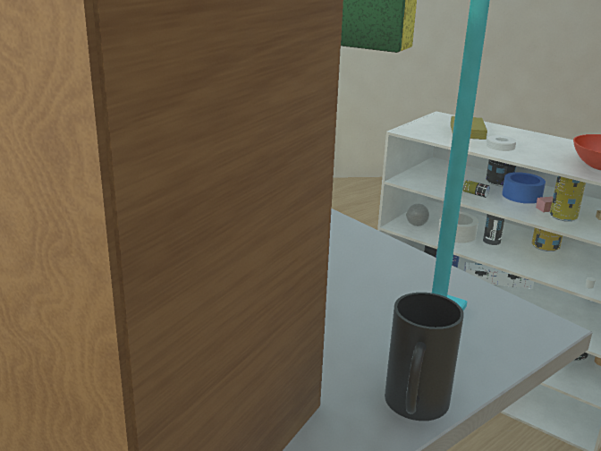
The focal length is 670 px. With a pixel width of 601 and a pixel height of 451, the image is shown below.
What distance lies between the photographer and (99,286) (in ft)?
1.250

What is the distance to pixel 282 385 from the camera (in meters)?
0.602

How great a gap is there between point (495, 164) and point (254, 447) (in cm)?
139.8

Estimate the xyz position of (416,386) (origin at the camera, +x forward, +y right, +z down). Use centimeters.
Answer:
(62.5, 10.8, 15.0)

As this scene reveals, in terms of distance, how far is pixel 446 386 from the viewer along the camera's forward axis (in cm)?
67.4

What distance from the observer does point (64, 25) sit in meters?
0.323

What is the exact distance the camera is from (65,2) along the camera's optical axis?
31.7 centimetres

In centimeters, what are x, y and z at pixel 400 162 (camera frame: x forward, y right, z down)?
(187.9, 27.9, -17.6)

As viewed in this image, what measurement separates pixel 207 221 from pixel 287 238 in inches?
4.62

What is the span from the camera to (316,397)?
68.3cm

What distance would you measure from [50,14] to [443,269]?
561 millimetres

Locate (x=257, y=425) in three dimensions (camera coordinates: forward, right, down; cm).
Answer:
(57.6, -3.7, 17.2)

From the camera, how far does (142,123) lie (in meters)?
0.361

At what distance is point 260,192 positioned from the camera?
1.601 feet

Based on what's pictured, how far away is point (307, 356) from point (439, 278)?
226 mm

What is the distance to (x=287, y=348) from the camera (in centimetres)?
59.3

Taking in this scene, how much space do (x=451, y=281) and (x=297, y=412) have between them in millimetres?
384
